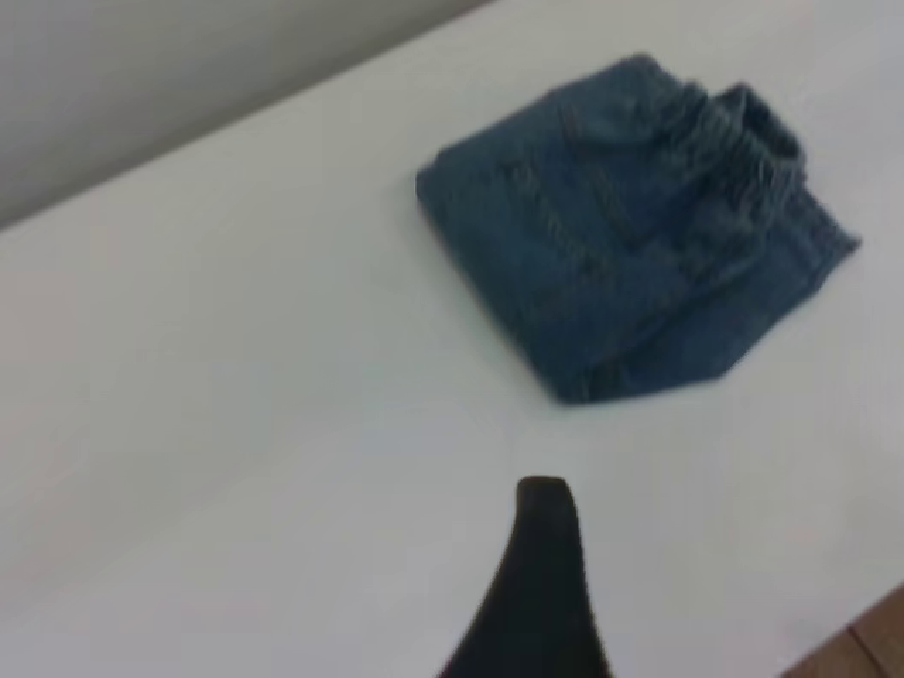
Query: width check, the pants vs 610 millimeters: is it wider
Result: no
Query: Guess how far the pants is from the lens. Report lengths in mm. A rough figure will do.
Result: 624 millimeters
